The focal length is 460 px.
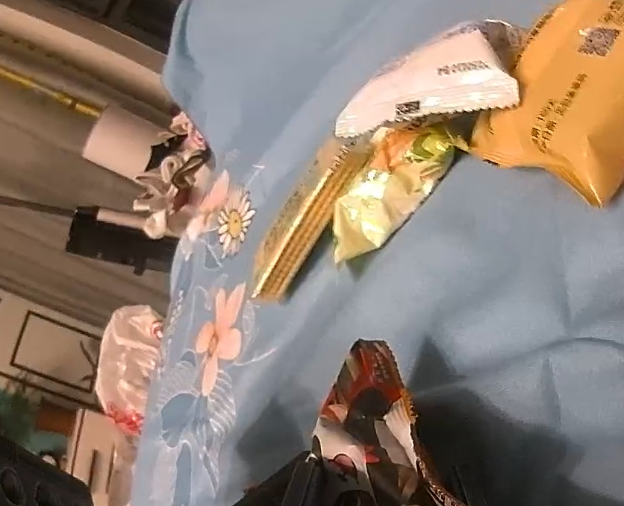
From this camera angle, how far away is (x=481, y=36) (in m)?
0.148

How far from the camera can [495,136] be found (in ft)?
0.497

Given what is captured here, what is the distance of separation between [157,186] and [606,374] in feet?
2.352

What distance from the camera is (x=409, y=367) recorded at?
158 millimetres

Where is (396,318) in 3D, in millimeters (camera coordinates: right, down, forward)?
(33, 26, 178)

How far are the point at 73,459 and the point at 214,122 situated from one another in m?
1.812

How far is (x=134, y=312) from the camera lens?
812mm

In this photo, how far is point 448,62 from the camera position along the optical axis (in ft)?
0.502

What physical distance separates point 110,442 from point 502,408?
210.8 centimetres

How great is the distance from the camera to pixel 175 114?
1.270 metres

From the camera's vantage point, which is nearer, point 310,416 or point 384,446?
point 384,446

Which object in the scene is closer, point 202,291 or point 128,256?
point 202,291

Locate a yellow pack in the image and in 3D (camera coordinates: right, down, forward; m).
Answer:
[604,88], at (0.081, -0.054, 0.110)

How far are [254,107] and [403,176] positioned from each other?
414 millimetres

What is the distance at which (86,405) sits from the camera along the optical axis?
1.999 m

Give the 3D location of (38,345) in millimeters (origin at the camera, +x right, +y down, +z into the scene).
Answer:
(-1413, 379, 2026)

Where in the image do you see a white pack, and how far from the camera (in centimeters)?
[432, 80], 15.6 centimeters

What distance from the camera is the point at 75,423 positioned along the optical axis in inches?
75.31

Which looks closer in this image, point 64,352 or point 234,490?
point 234,490
